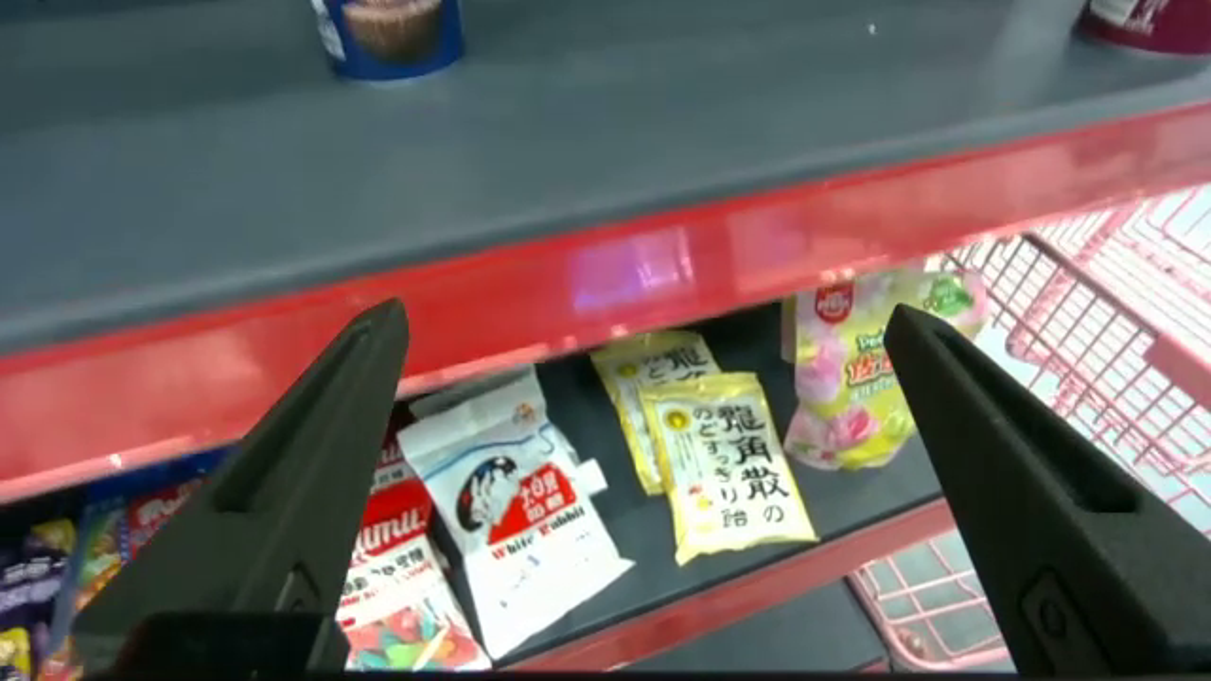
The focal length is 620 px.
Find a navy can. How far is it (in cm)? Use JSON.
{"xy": [392, 38], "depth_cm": 27.7}
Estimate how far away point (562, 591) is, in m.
0.528
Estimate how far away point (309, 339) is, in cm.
19.6
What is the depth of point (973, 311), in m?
0.541
